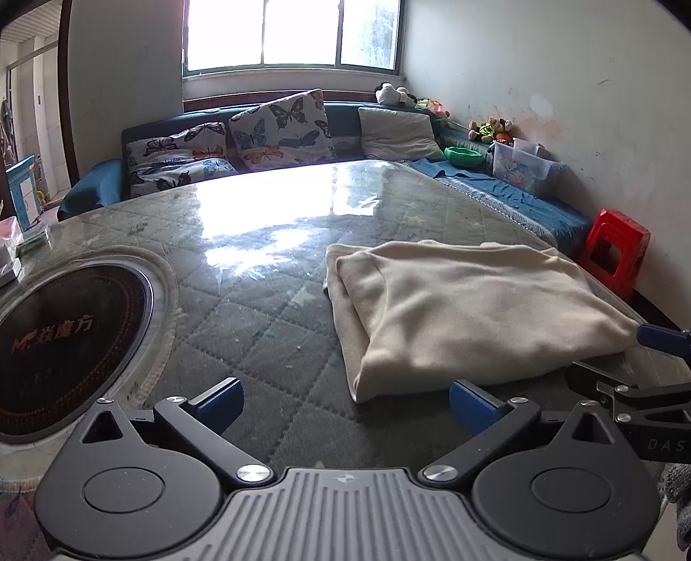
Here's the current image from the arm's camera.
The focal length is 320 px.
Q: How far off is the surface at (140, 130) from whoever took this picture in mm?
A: 1404
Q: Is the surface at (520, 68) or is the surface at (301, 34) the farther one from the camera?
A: surface at (301, 34)
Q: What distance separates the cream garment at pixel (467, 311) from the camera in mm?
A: 215
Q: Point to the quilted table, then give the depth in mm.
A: (259, 302), 250mm
